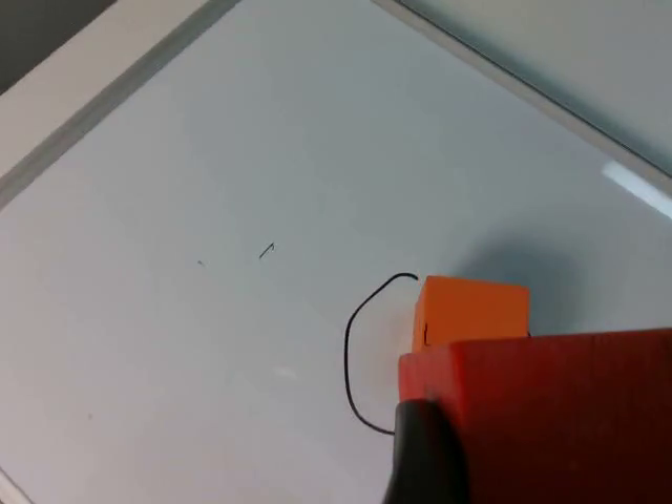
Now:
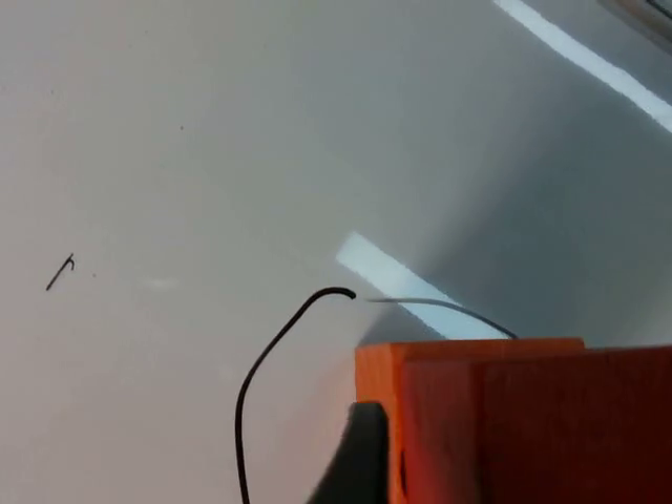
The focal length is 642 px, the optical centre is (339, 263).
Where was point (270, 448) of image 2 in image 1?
[362, 352]
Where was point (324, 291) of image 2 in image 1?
[400, 274]
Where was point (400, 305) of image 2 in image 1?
hidden
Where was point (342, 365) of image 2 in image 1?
[407, 315]
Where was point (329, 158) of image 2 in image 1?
[411, 207]
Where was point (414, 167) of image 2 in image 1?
[459, 215]
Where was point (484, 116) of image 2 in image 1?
[503, 191]
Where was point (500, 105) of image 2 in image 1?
[513, 187]
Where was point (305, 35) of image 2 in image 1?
[404, 144]
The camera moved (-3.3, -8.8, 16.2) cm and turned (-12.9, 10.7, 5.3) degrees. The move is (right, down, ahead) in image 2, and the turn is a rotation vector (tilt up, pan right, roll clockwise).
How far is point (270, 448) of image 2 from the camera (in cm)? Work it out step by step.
In image 1: (362, 352)
Lens distortion: small
Corrected for the turn = (362, 352) rotated by (12.9, -10.7, -5.3) degrees = (243, 210)
Shift in y = 210 - 448 = -238 px
Pixels from centre = 210 - 263 = -53 px
Depth = (focal length * move down - pixels from centre * move ahead) / shift = (642 * (-8.8) - (-53) * 16.2) / (-238) = (-5649.6 - (-858.6)) / (-238) = -4791 / (-238) = 20.1 cm
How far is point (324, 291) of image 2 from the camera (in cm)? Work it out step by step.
In image 1: (400, 274)
Lens distortion: small
Corrected for the turn = (400, 274) rotated by (12.9, -10.7, -5.3) degrees = (273, 127)
Shift in y = 127 - 291 = -164 px
Pixels from centre = 127 - 263 = -136 px
Depth = (focal length * move down - pixels from centre * move ahead) / shift = (642 * (-8.8) - (-136) * 16.2) / (-164) = (-5649.6 - (-2203.2)) / (-164) = -3446.4 / (-164) = 21.0 cm
